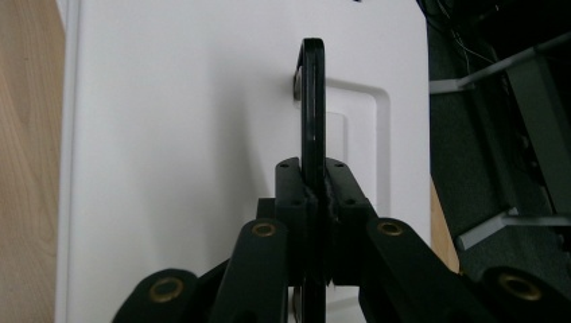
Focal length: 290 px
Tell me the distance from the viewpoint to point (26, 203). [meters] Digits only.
0.25
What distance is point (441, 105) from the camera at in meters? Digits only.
1.45
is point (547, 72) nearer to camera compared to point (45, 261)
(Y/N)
N
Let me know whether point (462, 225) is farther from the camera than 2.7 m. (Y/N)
N
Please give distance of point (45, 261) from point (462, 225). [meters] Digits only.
1.57
